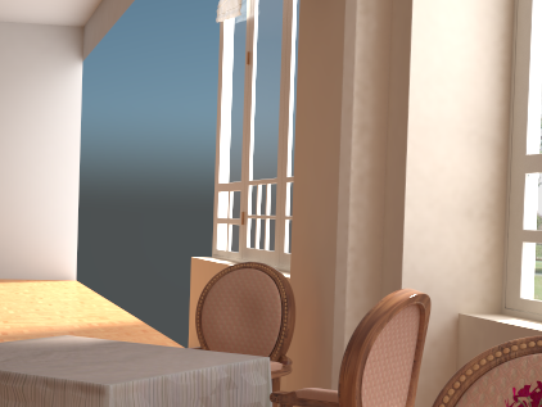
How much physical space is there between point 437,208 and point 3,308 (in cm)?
932

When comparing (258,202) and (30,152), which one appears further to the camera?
(30,152)

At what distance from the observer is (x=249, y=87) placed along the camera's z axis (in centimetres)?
710

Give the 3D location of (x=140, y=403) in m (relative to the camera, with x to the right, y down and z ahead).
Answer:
(-0.32, 0.49, 2.78)

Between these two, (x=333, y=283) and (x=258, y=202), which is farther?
(x=258, y=202)

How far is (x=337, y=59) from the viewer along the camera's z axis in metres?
3.91

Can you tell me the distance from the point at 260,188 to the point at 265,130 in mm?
347

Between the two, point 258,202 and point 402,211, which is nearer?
point 402,211

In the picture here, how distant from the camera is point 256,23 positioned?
7047 mm

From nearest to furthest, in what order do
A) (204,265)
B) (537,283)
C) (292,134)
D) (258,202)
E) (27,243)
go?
(537,283) < (292,134) < (258,202) < (204,265) < (27,243)

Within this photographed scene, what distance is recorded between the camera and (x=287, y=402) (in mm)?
3151

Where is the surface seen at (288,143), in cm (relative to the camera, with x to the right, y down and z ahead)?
(9, -33, 624)

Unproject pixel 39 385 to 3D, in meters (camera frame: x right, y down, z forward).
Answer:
(-0.57, 0.45, 2.78)

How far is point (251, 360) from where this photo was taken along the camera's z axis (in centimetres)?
327

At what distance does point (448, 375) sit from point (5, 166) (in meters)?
14.7

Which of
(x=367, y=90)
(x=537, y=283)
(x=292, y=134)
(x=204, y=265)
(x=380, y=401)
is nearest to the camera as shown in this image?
(x=380, y=401)

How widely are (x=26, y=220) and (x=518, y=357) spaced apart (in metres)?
16.5

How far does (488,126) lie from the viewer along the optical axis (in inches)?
148

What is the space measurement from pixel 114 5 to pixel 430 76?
11063 millimetres

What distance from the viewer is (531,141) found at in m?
3.65

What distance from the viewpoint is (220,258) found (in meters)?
7.72

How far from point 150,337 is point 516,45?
6.75 m

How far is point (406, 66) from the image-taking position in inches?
146
